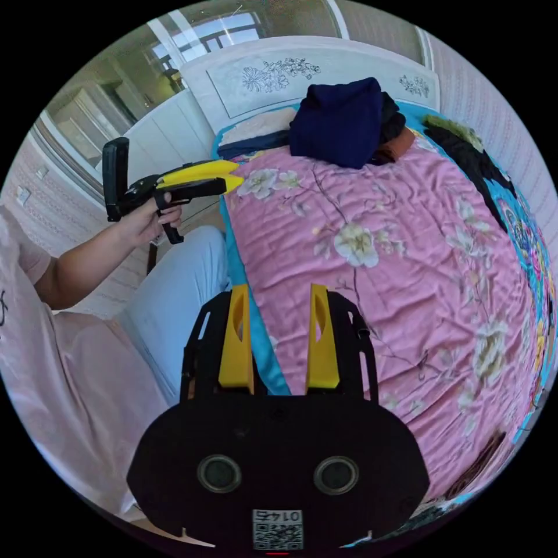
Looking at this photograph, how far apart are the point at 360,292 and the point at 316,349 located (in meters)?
0.225

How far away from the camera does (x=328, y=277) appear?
0.916ft

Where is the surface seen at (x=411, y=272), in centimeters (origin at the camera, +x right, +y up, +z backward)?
(25.1, 2.2, -24.4)

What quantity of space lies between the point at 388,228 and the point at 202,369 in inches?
14.60

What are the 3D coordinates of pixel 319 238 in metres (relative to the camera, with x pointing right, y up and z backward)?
(0.085, 0.090, -0.310)

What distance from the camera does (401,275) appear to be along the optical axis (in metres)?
0.247

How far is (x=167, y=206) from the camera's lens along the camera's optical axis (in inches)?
7.25

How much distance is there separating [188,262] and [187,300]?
0.092 metres

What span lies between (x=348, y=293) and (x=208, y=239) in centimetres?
34.5

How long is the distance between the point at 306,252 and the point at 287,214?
10.6 centimetres

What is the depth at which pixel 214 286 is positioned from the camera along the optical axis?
1.167 feet

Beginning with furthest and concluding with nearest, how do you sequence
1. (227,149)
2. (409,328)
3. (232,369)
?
(227,149) > (409,328) > (232,369)

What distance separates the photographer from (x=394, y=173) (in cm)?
31.5

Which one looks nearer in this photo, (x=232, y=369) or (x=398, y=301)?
(x=232, y=369)

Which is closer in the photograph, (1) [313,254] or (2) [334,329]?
(2) [334,329]

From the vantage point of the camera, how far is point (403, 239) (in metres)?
0.265

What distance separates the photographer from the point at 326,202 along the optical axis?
12.92 inches

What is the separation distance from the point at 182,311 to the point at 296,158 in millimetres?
506

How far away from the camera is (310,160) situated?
38.3 centimetres

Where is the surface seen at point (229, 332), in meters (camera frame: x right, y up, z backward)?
(-0.025, -0.025, -0.080)

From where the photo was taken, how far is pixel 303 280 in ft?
0.945

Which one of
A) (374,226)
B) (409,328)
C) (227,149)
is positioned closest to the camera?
(409,328)

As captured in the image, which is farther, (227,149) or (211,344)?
(227,149)
